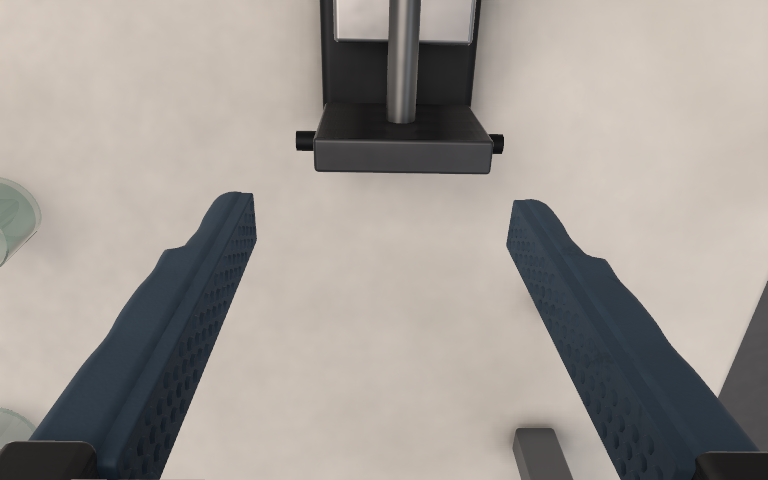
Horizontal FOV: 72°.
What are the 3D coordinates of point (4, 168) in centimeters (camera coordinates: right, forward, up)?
(-35.9, 49.8, 6.8)

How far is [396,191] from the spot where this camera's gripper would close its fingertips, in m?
0.351

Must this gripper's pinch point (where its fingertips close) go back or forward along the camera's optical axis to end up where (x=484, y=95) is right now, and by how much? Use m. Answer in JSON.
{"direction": "forward", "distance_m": 0.306}

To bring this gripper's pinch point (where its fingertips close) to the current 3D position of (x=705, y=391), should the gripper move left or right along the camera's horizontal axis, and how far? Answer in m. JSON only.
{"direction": "right", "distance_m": 0.056}

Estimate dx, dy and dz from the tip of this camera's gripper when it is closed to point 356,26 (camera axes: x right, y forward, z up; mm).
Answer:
(-19, 203, 144)

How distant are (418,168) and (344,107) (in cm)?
10.5

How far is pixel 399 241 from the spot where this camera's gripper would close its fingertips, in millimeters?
375

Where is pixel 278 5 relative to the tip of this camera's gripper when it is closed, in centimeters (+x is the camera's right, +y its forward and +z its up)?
(-8.8, 26.9, 18.8)

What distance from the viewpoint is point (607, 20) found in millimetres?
447

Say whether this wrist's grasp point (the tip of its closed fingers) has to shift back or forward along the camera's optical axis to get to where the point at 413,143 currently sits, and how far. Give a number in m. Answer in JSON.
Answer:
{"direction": "forward", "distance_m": 0.190}

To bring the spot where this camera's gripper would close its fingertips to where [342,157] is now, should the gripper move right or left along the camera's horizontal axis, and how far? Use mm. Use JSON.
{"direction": "left", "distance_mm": 28}

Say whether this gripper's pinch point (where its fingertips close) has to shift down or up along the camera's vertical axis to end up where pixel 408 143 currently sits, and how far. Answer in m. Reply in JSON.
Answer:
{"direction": "up", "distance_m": 0.059}

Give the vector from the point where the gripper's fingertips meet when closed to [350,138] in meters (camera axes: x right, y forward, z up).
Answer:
(-0.023, 0.189, 0.063)

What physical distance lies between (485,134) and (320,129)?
4.61 inches

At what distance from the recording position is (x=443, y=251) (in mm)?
549

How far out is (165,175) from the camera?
50.4 cm

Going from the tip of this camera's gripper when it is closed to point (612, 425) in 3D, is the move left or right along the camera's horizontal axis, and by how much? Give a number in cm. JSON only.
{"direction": "right", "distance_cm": 4.3}

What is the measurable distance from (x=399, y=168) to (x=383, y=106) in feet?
0.315

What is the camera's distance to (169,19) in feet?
1.445

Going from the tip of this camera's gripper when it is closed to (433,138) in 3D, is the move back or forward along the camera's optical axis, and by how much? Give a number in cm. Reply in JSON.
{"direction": "forward", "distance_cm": 19.3}
